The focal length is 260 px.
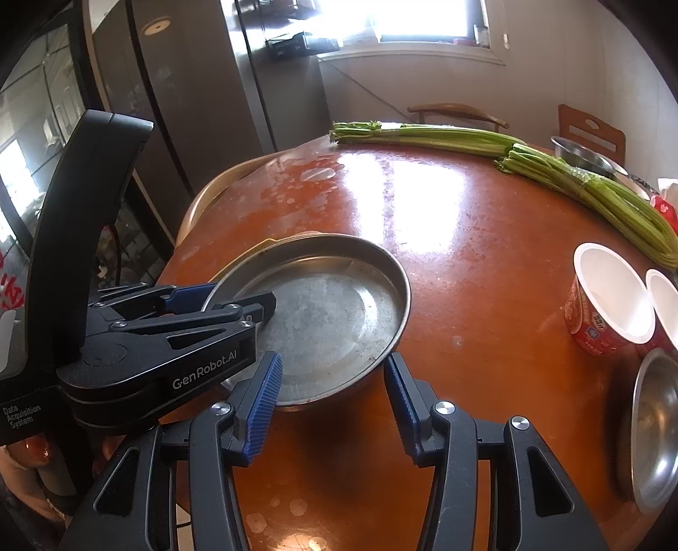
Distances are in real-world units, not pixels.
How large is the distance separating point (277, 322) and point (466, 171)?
0.384 metres

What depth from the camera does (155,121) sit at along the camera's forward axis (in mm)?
752

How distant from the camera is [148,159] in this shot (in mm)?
935

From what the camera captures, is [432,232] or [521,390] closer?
[521,390]

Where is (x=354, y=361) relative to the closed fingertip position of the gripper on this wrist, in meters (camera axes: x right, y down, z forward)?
(0.010, 0.002, 0.009)

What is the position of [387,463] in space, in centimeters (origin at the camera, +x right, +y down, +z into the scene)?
(3.2, 10.6, 13.3)

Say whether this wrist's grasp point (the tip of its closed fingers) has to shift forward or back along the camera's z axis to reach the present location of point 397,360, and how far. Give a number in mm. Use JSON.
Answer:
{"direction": "back", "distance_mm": 21}

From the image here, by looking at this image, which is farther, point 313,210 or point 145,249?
point 145,249

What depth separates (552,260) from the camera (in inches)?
8.38

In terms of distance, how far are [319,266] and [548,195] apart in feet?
1.290

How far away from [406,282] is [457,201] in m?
0.229

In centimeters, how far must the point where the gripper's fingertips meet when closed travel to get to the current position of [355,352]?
1.7

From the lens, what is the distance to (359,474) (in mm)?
131

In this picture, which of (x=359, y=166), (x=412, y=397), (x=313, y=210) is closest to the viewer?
(x=412, y=397)

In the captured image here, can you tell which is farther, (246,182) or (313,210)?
(246,182)

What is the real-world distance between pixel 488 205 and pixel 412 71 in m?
1.097

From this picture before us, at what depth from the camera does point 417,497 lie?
0.114 metres

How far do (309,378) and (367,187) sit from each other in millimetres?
297

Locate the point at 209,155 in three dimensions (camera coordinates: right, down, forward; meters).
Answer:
(-0.481, -0.521, 0.832)

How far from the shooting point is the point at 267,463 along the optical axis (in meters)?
0.142

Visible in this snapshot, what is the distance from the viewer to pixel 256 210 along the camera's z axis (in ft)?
1.168

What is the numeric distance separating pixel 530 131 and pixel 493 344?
135.6cm

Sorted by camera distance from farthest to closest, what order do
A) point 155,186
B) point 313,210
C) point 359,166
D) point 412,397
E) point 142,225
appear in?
point 142,225 → point 155,186 → point 359,166 → point 313,210 → point 412,397

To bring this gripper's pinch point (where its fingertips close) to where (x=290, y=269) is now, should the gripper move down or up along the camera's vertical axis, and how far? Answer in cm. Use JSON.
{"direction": "up", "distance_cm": 5.2}

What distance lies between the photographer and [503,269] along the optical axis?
0.218m

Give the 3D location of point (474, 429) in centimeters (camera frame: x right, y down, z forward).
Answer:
(4.3, 4.3, 6.4)

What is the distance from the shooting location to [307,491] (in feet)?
0.416
